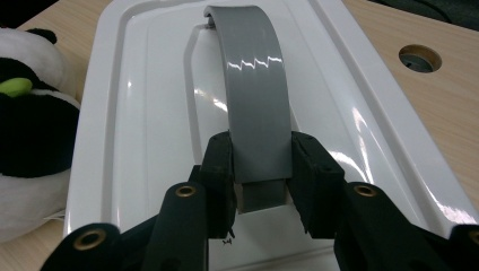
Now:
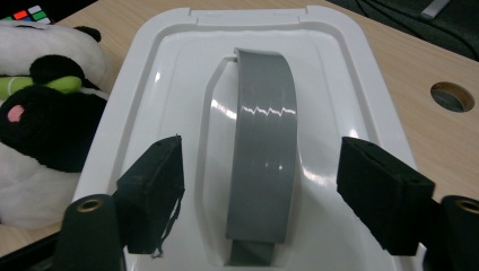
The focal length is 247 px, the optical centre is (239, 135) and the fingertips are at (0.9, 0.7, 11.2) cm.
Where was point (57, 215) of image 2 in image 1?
[25, 224]
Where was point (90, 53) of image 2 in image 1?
[44, 55]
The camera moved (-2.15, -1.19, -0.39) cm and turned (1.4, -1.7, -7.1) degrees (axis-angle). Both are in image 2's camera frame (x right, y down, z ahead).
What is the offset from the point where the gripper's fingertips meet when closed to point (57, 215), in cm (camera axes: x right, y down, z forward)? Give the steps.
In image 1: (25, 224)
Lens distortion: small
Without the rotation = (25, 224) rotated by (-1.4, 1.7, 7.1) degrees = (26, 202)
Disparity in x = 26 − 57 = -31 px
Pixels from centre = 26 − 239 = -213 px
Depth = (focal length × move right − pixels from centre × move ahead) ÷ disparity = (247 × (-2.15) − (-213) × (-0.39)) ÷ (-31) = (-531.05 − 83.07) ÷ (-31) = -614.12 ÷ (-31) = 19.8 cm
Right of the camera ≈ -14.8 cm
Down from the camera ≈ 6.5 cm
Offset = (right, down, depth) − fingertips = (-14.8, 6.5, 19.8) − (0.9, 0.7, 11.2) = (-15.7, 5.8, 8.6) cm
Between the fingers? no
